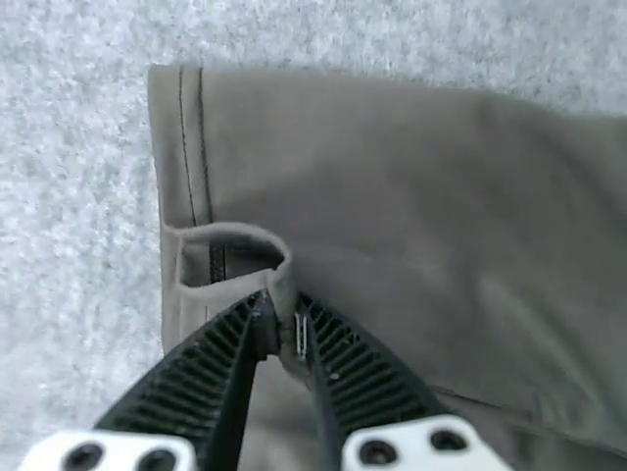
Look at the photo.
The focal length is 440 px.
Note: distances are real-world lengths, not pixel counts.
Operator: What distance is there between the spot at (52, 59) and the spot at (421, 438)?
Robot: roughly 17.0 cm
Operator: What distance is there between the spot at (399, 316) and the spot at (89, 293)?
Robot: roughly 12.3 cm
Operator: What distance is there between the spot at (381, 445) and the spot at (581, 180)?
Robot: roughly 13.6 cm
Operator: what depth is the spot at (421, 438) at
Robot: I'd estimate 7.2 cm.
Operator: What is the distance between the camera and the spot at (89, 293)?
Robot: 17.9 cm from the camera.
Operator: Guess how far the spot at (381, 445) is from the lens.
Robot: About 7.2 cm.
